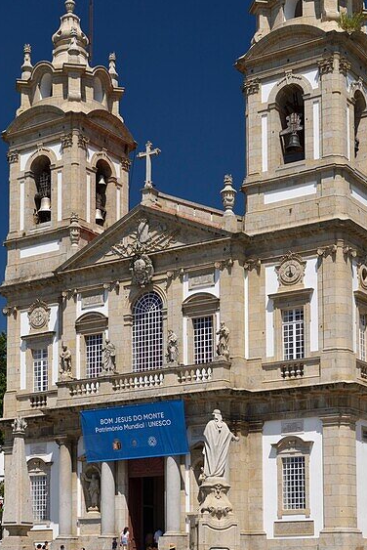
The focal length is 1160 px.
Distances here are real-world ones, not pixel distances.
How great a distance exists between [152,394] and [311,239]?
7423mm

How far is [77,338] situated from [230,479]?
29.5ft

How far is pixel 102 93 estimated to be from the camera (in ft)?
157

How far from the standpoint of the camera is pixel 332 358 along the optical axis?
120 ft

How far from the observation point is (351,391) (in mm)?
36145

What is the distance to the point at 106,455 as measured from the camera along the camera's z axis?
39.6 meters

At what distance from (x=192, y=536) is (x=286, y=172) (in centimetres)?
1360

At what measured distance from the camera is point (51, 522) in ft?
137

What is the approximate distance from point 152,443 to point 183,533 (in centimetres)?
319

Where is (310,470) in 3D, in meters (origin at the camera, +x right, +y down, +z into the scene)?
(4.05, 6.21, 36.50)

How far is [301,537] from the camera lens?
1423 inches

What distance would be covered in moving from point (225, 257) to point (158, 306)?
333 cm

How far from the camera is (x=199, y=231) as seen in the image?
1581 inches

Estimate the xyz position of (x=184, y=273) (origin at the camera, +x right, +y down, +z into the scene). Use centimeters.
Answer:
(5, -7, 4039)

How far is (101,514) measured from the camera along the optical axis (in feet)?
131

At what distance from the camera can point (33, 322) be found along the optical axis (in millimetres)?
44815

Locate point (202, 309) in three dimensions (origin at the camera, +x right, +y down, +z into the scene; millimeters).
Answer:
(655, 1176, 39736)

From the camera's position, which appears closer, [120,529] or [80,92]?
[120,529]

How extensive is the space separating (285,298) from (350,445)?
17.9 ft

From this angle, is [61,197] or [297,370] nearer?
[297,370]
